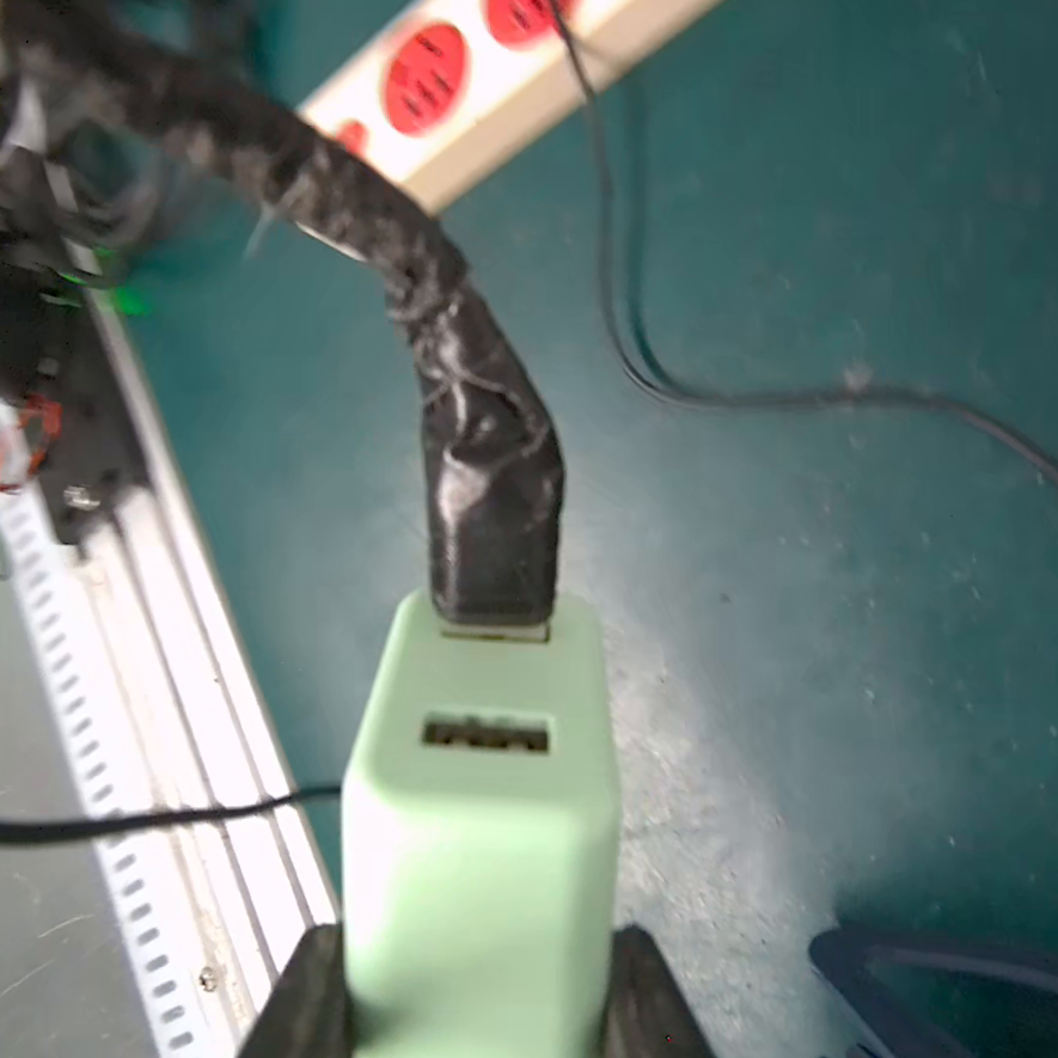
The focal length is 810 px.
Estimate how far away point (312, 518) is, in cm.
34.0
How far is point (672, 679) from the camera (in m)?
0.266
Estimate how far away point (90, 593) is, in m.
0.405
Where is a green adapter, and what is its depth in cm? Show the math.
Position in the image: (483, 793)
Edge pixels: (342, 868), (614, 879)
Span in pixels = sqrt((614 - 342)^2 + (879 - 868)^2) = 272 px
True span: about 2.5 cm
Distance from the camera = focal length * true span / span in pixels = 810 * 2.5 / 272 = 7.4 cm
